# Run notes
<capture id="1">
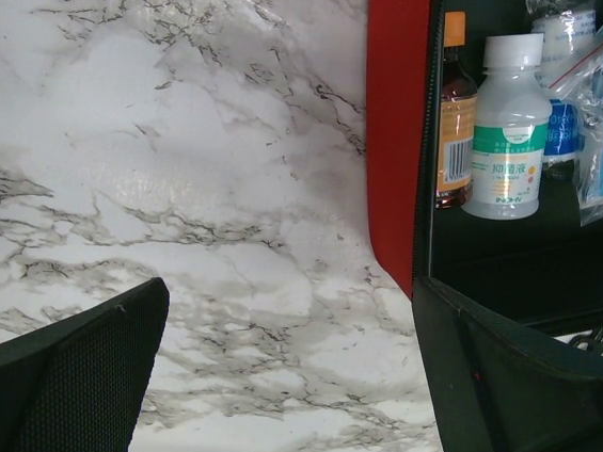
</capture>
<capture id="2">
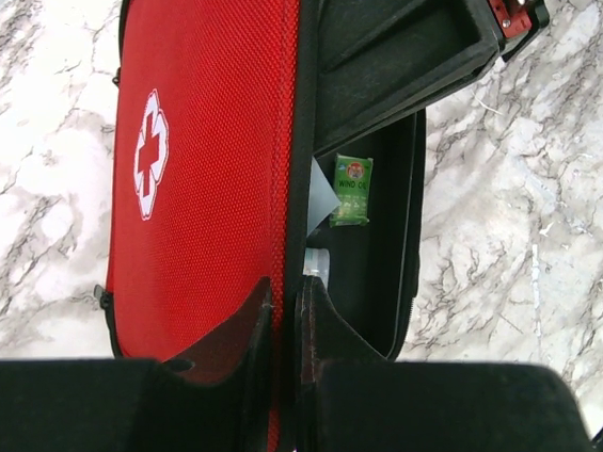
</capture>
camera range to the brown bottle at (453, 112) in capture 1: 21 centimeters.
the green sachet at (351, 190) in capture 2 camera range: 37 centimeters.
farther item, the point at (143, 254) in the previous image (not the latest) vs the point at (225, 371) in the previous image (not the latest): The point at (225, 371) in the previous image (not the latest).
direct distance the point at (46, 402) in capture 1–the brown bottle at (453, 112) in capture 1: 21 centimeters.
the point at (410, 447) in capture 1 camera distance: 38 centimeters.
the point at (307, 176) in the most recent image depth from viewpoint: 13 centimeters.
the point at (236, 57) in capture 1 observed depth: 23 centimeters.
